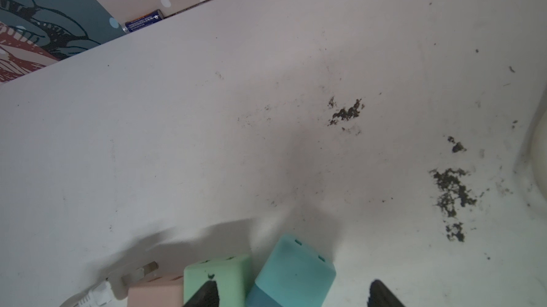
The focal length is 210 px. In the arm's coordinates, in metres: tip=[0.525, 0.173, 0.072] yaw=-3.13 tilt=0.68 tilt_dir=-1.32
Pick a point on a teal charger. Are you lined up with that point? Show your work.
Teal charger: at (295, 278)
Going straight down, the gripper lands at: (301, 271)
Error right in the picture ≈ -0.004 m
Error up in the picture ≈ -0.004 m
Picture right, in the arm's axes = (cos(yaw), sin(yaw)) = (cos(-3.13), sin(-3.13)) = (-1.000, -0.012)
Picture up, in the arm's axes = (-sin(yaw), cos(yaw)) = (0.012, -1.000)
Move = error right · picture right + error up · picture up = -0.004 · (-1.000, -0.012) + (-0.004) · (0.012, -1.000) = (0.004, 0.004) m
New position = tip + move = (0.525, 0.173) + (0.004, 0.004) = (0.529, 0.177) m
Distance to move = √(0.004² + 0.004²) = 0.006 m
Lined up (within 0.02 m)? 0.006 < 0.02, so yes
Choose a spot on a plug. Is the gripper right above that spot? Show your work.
Plug: at (228, 270)
Going straight down, the gripper lands at: (301, 271)
Error right in the picture ≈ -0.047 m
Error up in the picture ≈ -0.001 m
Picture right, in the arm's axes = (cos(yaw), sin(yaw)) = (cos(-3.13), sin(-3.13)) = (-1.000, -0.012)
Picture up, in the arm's axes = (-sin(yaw), cos(yaw)) = (0.012, -1.000)
Move = error right · picture right + error up · picture up = -0.047 · (-1.000, -0.012) + (-0.001) · (0.012, -1.000) = (0.047, 0.002) m
New position = tip + move = (0.525, 0.173) + (0.047, 0.002) = (0.572, 0.175) m
Distance to move = √(0.047² + 0.002²) = 0.047 m
Lined up (within 0.02 m)? 0.047 ≥ 0.02, so no
